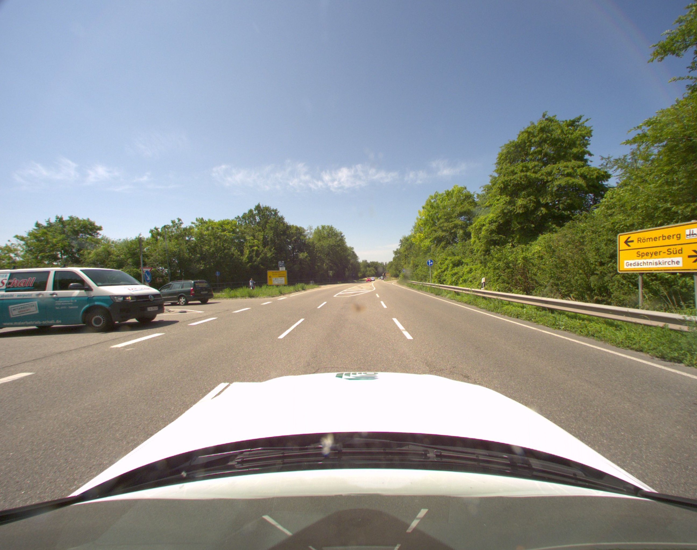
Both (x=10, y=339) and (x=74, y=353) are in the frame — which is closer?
(x=74, y=353)

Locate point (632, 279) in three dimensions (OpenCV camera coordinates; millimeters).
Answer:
(8227, 181, 7689)

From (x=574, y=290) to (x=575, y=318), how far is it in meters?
3.49

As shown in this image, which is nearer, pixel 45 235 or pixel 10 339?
pixel 10 339

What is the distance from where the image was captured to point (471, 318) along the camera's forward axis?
341 inches

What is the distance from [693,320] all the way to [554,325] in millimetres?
2840

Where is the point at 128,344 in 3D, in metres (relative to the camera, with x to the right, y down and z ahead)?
(-5.20, 1.61, 6.02)

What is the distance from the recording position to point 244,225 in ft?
155

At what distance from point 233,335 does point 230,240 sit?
37025 millimetres

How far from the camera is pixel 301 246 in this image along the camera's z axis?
5680cm

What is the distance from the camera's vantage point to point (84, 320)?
294 inches

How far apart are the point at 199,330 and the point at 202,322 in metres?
1.56

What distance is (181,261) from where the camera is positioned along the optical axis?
3186 centimetres

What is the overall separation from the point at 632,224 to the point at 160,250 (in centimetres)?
3736

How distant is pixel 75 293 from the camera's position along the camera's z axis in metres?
7.42

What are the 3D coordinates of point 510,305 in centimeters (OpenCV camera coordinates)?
(595, 118, 986)

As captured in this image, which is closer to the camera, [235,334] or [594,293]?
[235,334]

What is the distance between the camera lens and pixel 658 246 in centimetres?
588

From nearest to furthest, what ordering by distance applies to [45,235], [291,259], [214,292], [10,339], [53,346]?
[53,346]
[10,339]
[214,292]
[45,235]
[291,259]

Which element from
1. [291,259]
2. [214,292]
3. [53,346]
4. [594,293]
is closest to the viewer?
[53,346]

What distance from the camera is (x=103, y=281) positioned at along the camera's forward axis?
345 inches

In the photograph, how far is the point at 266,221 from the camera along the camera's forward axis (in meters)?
48.4

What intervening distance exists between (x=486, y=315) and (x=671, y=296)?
4.26 m
